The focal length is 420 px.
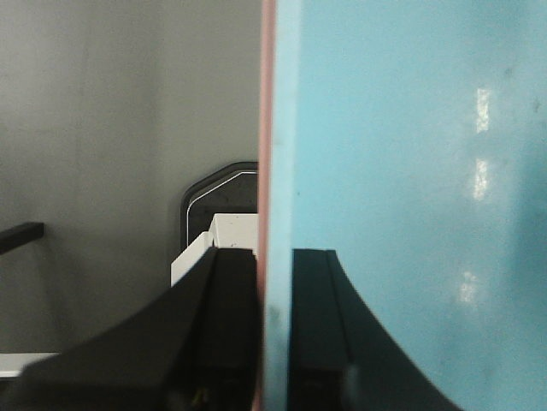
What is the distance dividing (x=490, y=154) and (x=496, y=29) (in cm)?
5.5

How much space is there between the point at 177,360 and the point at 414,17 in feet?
0.535

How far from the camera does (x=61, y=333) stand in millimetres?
1040

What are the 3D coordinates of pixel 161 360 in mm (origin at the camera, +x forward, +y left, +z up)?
(66, 16, -27)

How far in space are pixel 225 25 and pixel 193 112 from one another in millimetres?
242

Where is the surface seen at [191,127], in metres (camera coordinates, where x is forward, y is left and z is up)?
(1.015, 0.173, 0.142)

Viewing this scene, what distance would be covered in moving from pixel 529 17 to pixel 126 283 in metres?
1.043

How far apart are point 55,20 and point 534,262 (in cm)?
108.0

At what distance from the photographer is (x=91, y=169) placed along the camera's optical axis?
914mm

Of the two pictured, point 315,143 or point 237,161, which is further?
point 237,161

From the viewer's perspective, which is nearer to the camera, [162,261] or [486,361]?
[486,361]

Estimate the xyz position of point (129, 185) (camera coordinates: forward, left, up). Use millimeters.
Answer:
(938, 299, 1)

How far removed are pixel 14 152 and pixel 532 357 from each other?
1130mm

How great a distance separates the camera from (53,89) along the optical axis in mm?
923

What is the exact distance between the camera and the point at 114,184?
3.005ft

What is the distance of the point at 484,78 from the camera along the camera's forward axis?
0.182 metres

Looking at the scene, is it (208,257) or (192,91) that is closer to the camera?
(208,257)

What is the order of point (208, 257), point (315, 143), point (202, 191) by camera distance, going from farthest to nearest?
point (202, 191)
point (315, 143)
point (208, 257)

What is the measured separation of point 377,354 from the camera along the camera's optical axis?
0.075 m

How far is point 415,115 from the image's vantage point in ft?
0.560

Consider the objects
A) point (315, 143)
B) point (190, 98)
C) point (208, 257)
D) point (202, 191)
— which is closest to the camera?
point (208, 257)

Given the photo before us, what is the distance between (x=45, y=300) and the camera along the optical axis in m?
1.075

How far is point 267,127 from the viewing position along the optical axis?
9.5 centimetres
